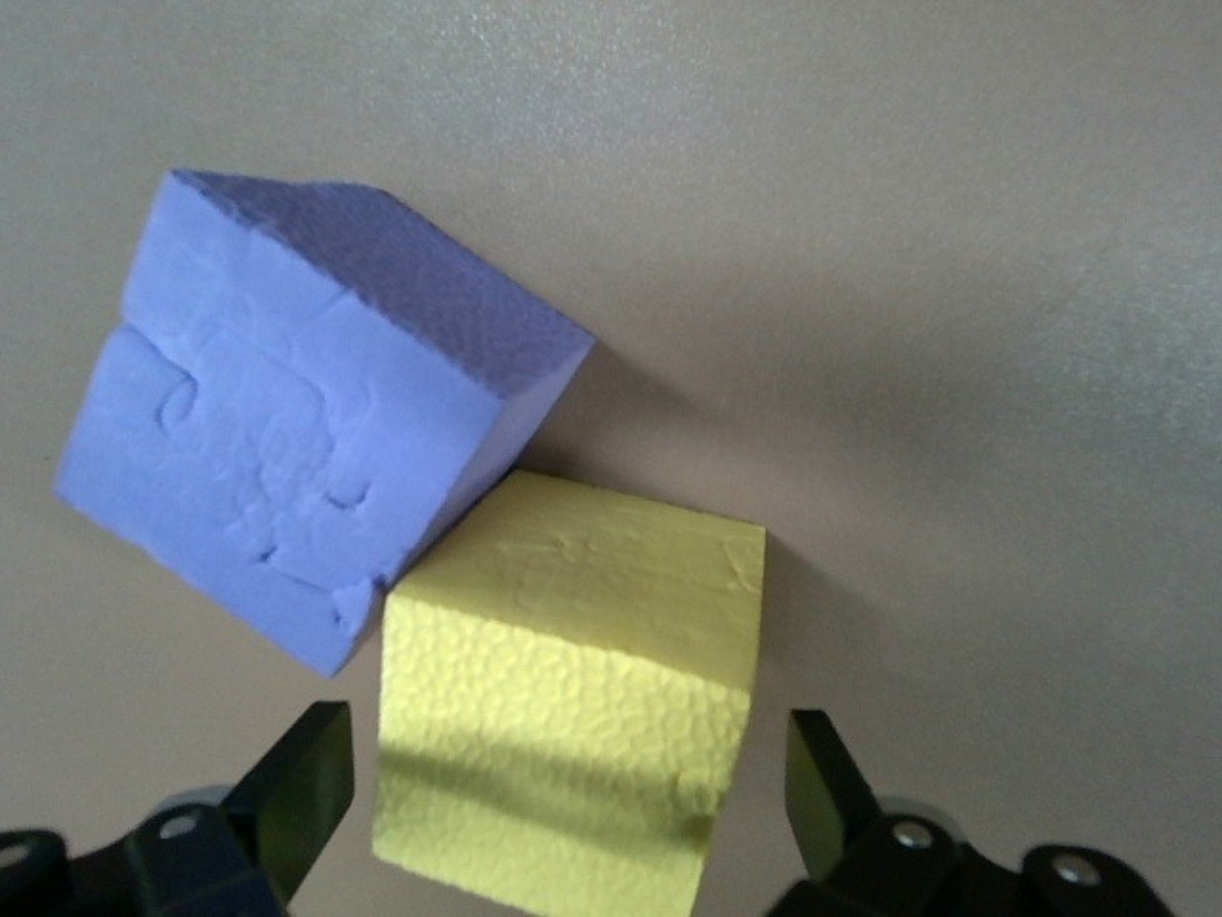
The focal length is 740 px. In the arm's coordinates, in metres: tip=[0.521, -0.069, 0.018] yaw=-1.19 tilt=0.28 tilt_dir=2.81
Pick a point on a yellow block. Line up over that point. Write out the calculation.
Yellow block: at (568, 717)
Spot straight below the gripper: (570, 746)
Gap right in the picture ≈ 0.010 m
Gap up in the picture ≈ 0.036 m
Picture right, in the arm's axes = (cos(yaw), sin(yaw)) = (cos(-1.19), sin(-1.19)) = (0.372, -0.928)
Picture up, in the arm's axes = (-sin(yaw), cos(yaw)) = (0.928, 0.372)
Move = gap right × picture right + gap up × picture up = 0.010 × (0.372, -0.928) + 0.036 × (0.928, 0.372) = (0.037, 0.004) m
New position = tip + move = (0.521, -0.069) + (0.037, 0.004) = (0.558, -0.065) m
Length of the move = √(0.037² + 0.004²) = 0.037 m
Lined up already (within 0.02 m)? 0.037 ≥ 0.02, so no
